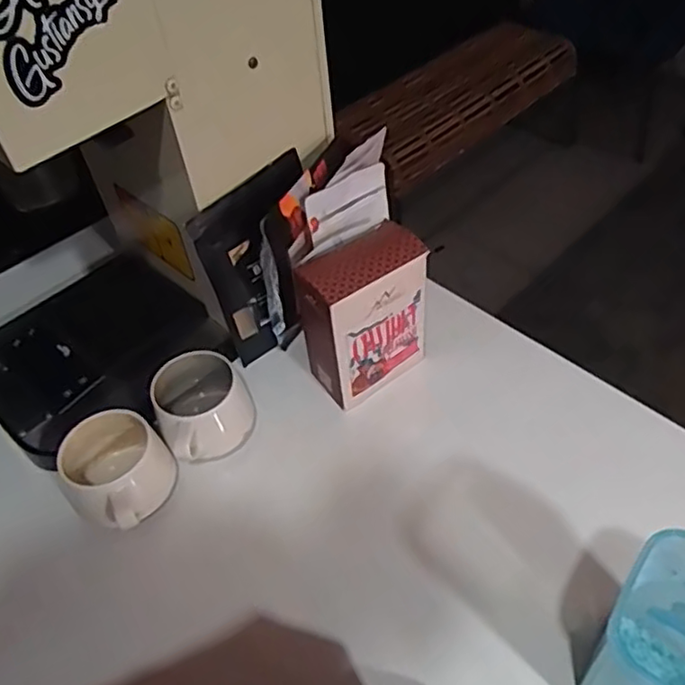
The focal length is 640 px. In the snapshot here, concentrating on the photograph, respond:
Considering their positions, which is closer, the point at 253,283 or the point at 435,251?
the point at 253,283

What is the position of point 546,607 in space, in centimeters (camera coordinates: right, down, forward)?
(15.6, 20.1, 49.7)

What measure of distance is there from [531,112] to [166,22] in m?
1.889

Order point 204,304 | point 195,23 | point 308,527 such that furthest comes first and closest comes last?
point 204,304 > point 308,527 > point 195,23

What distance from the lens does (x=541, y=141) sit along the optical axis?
2042mm

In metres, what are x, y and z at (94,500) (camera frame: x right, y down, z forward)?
(-0.202, 0.128, 0.541)

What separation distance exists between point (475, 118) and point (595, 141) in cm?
49.1

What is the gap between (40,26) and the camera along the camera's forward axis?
381 mm

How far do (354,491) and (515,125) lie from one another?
70.33 inches

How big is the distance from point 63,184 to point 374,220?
275 millimetres

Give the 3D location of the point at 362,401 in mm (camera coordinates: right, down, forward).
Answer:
(20, 59, 655)

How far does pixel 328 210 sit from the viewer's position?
0.588 metres

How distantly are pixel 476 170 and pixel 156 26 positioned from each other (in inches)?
66.97

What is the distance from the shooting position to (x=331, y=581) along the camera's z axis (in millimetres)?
558

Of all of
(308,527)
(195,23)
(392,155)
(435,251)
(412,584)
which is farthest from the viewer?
(435,251)

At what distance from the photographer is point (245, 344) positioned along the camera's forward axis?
2.203ft

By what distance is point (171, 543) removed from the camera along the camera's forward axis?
610 millimetres

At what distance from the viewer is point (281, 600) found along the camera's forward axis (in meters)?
0.556

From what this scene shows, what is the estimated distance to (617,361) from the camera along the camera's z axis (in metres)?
1.794

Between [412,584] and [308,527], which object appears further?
[308,527]

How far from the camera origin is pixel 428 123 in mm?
1731

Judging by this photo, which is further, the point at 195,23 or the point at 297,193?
the point at 297,193

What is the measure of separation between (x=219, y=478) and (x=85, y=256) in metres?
0.366
